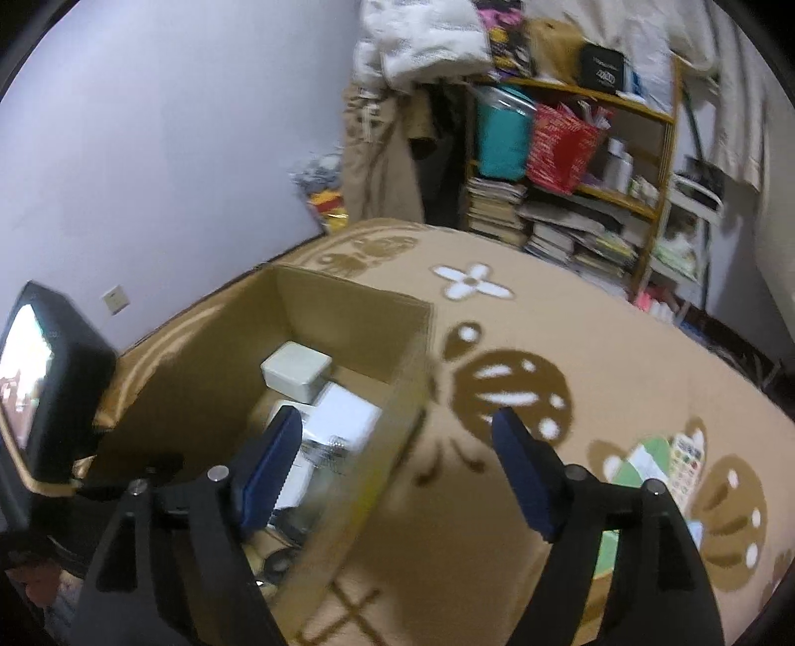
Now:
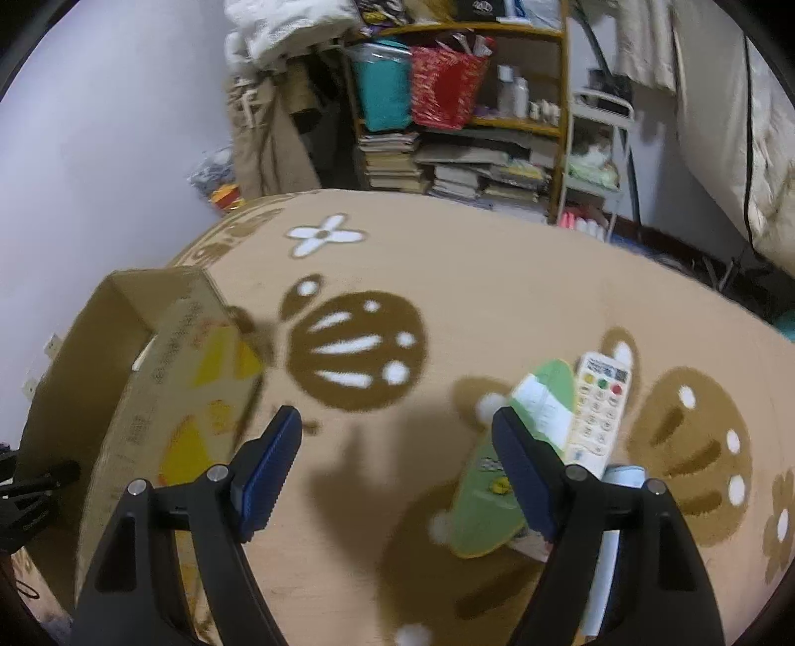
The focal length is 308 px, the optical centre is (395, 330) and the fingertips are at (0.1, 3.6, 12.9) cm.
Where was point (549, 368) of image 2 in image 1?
[655, 442]
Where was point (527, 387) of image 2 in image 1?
[638, 454]
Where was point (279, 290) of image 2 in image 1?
[440, 329]
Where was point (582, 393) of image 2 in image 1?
[673, 464]
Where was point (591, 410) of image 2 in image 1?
[676, 478]
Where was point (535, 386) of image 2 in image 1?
[644, 455]
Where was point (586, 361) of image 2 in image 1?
[677, 440]
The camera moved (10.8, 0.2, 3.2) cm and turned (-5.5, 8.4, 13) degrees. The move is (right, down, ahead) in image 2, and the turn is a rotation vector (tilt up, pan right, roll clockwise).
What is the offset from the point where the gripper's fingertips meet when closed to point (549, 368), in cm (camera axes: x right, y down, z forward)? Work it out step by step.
Same point in image 1: (655, 442)
Lens distortion: too large to triangulate
Depth ≈ 19.5 cm
Right of the camera ≈ 10.8 cm
Down from the camera ≈ 2.7 cm
Offset = (right, down, depth) - fingertips = (10.8, 2.7, 19.5) - (0.1, 3.6, 12.9) = (10.7, -0.9, 6.6) cm
Between the fingers? no
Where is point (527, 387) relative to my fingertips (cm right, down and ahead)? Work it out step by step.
Same point in image 1: (638, 454)
Lens distortion: too large to triangulate
Depth ≈ 19.3 cm
Right of the camera ≈ 9.0 cm
Down from the camera ≈ 3.9 cm
Offset = (right, down, depth) - fingertips = (9.0, 3.9, 19.3) - (0.1, 3.6, 12.9) = (8.9, 0.3, 6.4) cm
Between the fingers? no
